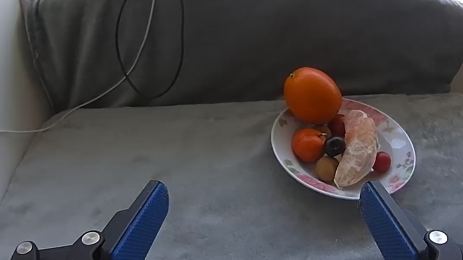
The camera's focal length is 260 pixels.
Query: Please work out how wide the orange at (311, 93) is.
Result: Approx. 7.3 centimeters
Query: Work out how far the peeled segment at (358, 159) is from the camera's viewpoint.
Result: Approx. 24.9 centimeters
Query: distance from camera to the orange at (311, 93)?
Result: Approx. 29.7 centimeters
